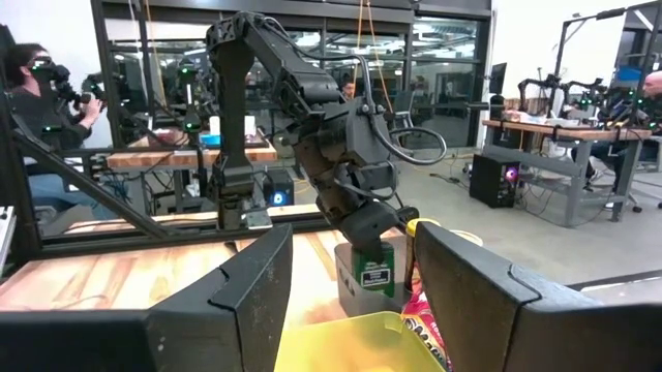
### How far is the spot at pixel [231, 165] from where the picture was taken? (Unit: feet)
2.2

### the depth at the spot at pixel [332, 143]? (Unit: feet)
1.3

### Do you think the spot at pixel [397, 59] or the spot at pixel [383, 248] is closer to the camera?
spot at pixel [383, 248]

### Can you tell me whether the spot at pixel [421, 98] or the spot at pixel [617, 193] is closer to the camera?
spot at pixel [617, 193]

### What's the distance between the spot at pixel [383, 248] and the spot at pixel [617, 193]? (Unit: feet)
12.3

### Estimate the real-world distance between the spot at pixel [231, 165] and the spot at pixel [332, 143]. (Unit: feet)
1.1

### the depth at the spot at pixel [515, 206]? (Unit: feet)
11.7

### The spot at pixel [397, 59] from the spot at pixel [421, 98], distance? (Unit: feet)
2.5

